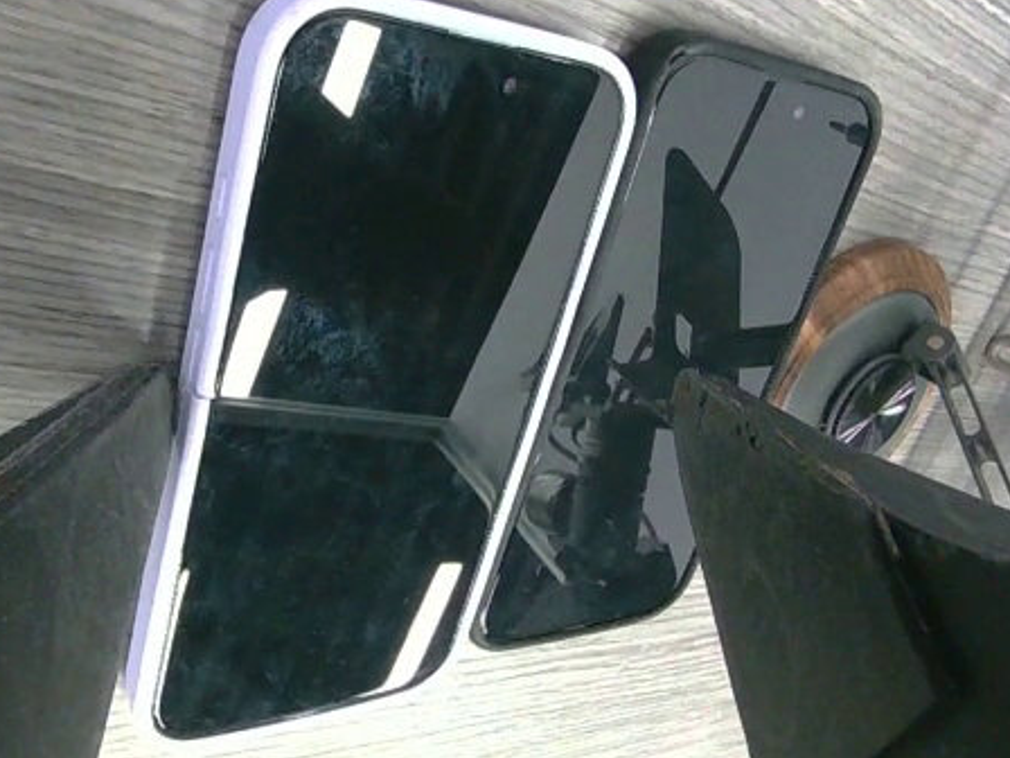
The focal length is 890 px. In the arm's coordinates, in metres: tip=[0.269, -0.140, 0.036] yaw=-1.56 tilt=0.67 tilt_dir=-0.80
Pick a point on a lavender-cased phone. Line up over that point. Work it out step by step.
Lavender-cased phone: pixel (373, 386)
Spot straight below the gripper: (382, 349)
Gap right in the image ≈ -0.002 m
Gap up in the image ≈ -0.008 m
Image right, in the arm's axes = (cos(yaw), sin(yaw)) = (cos(-1.56), sin(-1.56)) = (0.011, -1.000)
Image up, in the arm's axes = (-sin(yaw), cos(yaw)) = (1.000, 0.011)
Move = gap right * image right + gap up * image up = -0.002 * (0.011, -1.000) + (-0.008) * (1.000, 0.011) = (-0.008, 0.002) m
Goal = tip + move = (0.269, -0.140) + (-0.008, 0.002) = (0.261, -0.138) m
Length of the move = sqrt((-0.008)^2 + 0.002^2) = 0.008 m
Lined up already (within 0.02 m)? 0.008 < 0.02, so yes
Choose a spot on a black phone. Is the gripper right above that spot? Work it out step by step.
Black phone: pixel (702, 341)
Spot straight below the gripper: (382, 349)
Gap right in the image ≈ 0.083 m
Gap up in the image ≈ -0.022 m
Image right, in the arm's axes = (cos(yaw), sin(yaw)) = (cos(-1.56), sin(-1.56)) = (0.011, -1.000)
Image up, in the arm's axes = (-sin(yaw), cos(yaw)) = (1.000, 0.011)
Move = gap right * image right + gap up * image up = 0.083 * (0.011, -1.000) + (-0.022) * (1.000, 0.011) = (-0.021, -0.083) m
Goal = tip + move = (0.269, -0.140) + (-0.021, -0.083) = (0.248, -0.223) m
Length of the move = sqrt((-0.021)^2 + (-0.083)^2) = 0.086 m
Lined up (within 0.02 m)? 0.086 >= 0.02, so no
